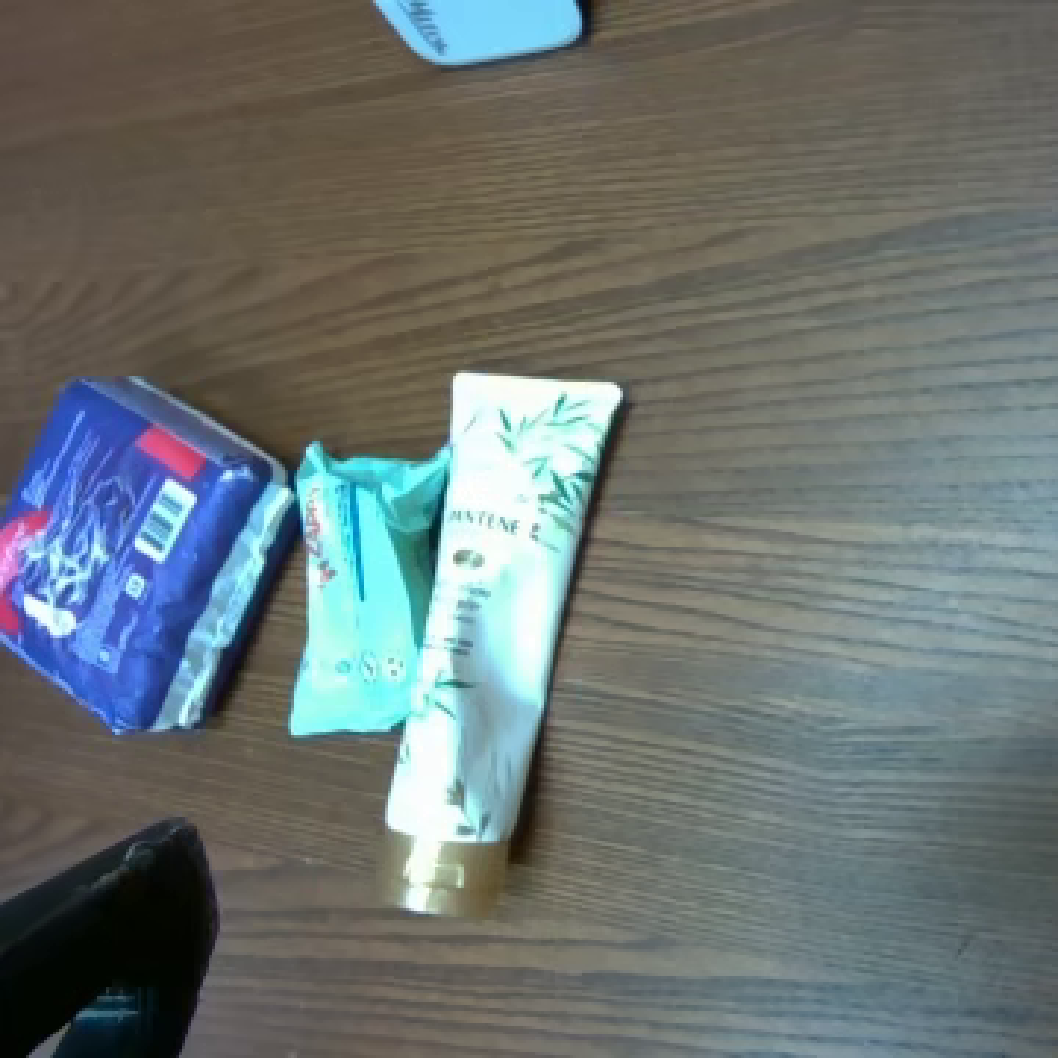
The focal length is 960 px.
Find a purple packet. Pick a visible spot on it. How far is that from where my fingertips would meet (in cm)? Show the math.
Where the fingertips would meet: at (665, 874), depth ~ 9.5 cm
Purple packet: at (136, 548), depth ~ 40.6 cm
Forward = object depth - fingertip depth = 40.6 - 9.5 = 31.1 cm
Right of the fingertips ~ -22.7 cm
Down from the fingertips ~ -2.5 cm
Distance = sqrt(forward**2 + right**2 + down**2) = sqrt(31.1**2 + (-22.7)**2 + (-2.5)**2) = 38.6 cm
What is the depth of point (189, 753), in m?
0.458
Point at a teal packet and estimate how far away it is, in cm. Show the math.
Position in the image: (365, 498)
Edges: (364, 729), (373, 459)
Size in pixels = sqrt((373 - 364)**2 + (729 - 459)**2) = 270 px
True size ~ 11.6 cm
Distance = focal length * true size / size in pixels = 960 * 11.6 / 270 = 41.2 cm
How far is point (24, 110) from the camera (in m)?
0.565
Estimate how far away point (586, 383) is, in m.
0.396
